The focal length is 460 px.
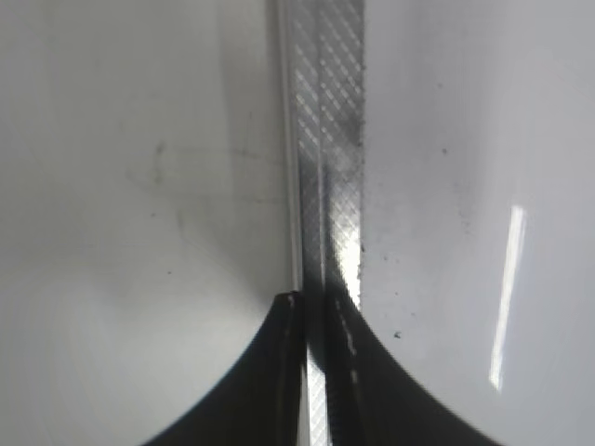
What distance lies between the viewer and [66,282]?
0.364 feet

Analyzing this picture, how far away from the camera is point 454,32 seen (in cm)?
10.5

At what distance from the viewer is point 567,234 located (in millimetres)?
131

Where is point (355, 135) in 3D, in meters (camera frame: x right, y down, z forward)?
(0.013, -0.017, 0.106)

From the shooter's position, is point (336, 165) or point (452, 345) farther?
point (452, 345)

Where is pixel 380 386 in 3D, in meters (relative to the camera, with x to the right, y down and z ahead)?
(0.014, 0.030, 0.077)

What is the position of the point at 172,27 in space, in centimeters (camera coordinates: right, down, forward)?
(-2.6, -3.8, 9.6)

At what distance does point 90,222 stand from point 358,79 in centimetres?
7.0

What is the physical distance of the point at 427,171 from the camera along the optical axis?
0.380 ft

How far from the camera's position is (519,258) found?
0.430 ft

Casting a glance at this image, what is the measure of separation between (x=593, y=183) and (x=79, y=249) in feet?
0.44

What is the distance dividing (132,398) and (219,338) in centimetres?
2.9

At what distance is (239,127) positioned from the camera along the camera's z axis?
103mm

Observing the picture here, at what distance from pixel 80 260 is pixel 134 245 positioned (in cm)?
1.3

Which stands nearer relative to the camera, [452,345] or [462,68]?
[462,68]

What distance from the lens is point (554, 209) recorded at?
0.418 feet

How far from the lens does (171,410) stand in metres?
0.13

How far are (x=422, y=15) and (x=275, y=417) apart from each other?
0.09m

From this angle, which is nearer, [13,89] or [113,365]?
[13,89]

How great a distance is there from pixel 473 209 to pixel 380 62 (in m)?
0.05

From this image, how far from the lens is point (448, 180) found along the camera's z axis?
11.8cm
